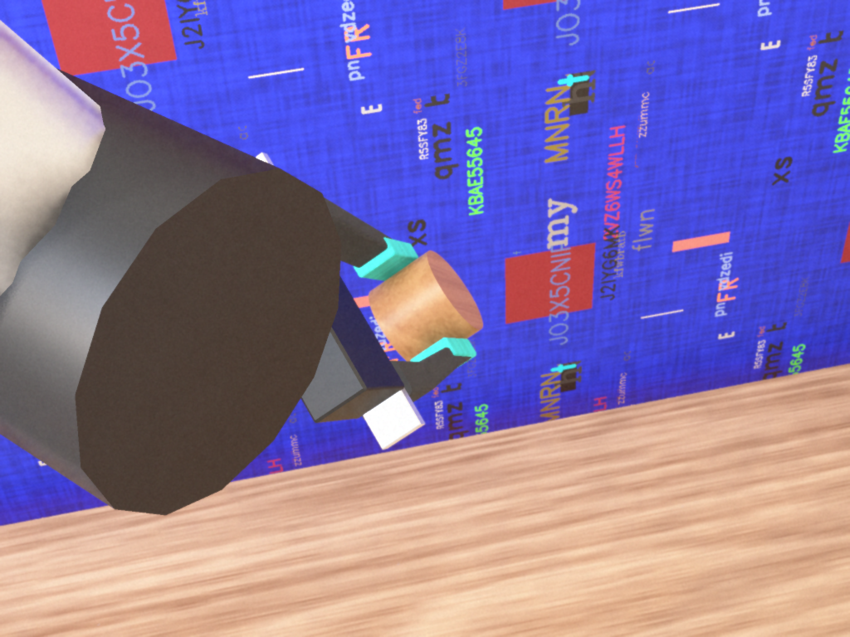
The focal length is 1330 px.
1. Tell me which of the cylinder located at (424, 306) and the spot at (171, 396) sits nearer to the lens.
The spot at (171, 396).
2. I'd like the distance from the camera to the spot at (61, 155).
~32.6 cm.
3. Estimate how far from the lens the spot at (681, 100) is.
~86.7 cm.
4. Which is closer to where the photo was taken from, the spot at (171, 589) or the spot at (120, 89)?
The spot at (120, 89).
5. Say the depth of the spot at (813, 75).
~87.6 cm.
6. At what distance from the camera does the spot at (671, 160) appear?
~90.0 cm.
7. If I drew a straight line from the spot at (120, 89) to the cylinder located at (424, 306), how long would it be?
~25.8 cm.
